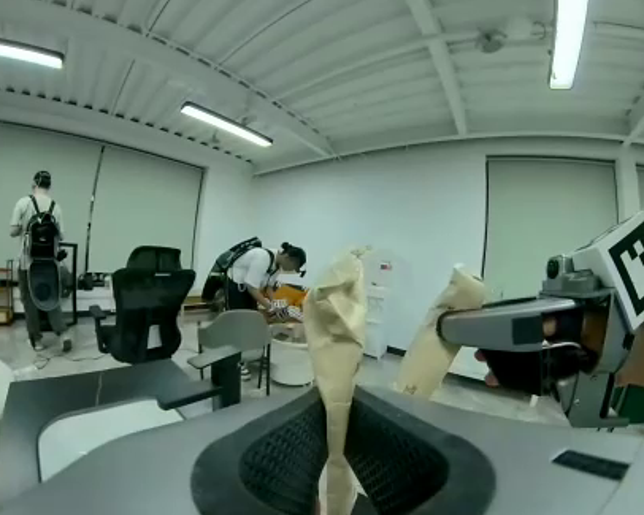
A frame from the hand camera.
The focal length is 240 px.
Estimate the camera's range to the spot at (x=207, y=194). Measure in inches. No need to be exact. about 169 inches
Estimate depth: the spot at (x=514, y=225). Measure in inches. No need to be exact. about 95 inches
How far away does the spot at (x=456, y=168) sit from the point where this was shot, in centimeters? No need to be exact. about 284 centimeters
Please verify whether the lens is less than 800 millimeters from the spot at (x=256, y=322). no
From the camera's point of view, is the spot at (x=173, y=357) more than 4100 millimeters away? no
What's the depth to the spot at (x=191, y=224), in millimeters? about 4245 millimeters
